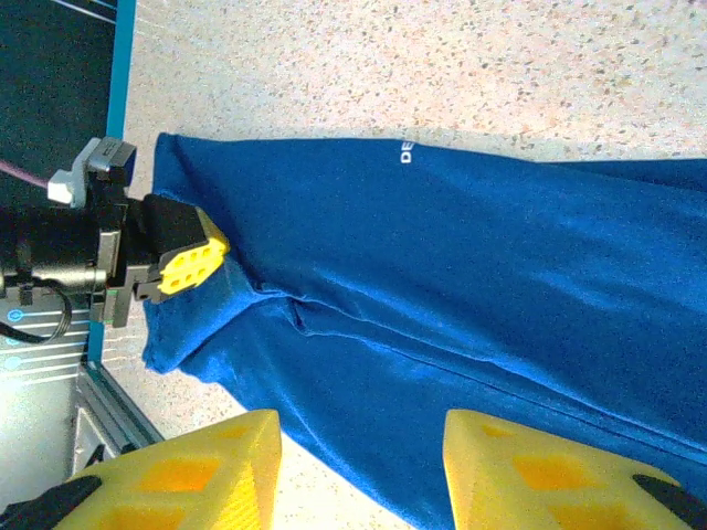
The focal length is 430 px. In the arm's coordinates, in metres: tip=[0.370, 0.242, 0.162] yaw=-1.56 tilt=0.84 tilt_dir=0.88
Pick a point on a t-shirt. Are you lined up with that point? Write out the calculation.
T-shirt: at (475, 276)
Going straight down, the gripper lands at: (563, 350)
Offset right in the image ≈ -0.043 m
Offset up in the image ≈ 0.035 m
Image right, in the arm's axes = (cos(yaw), sin(yaw)) = (cos(-1.56), sin(-1.56)) = (0.011, -1.000)
Image up, in the arm's axes = (-sin(yaw), cos(yaw)) = (1.000, 0.011)
Move = offset right × image right + offset up × image up = -0.043 × (0.011, -1.000) + 0.035 × (1.000, 0.011) = (0.035, 0.043) m
New position = tip + move = (0.370, 0.242) + (0.035, 0.043) = (0.405, 0.285) m
Length of the move = √(0.035² + 0.043²) = 0.055 m
Lined up (within 0.02 m)? 0.055 ≥ 0.02, so no
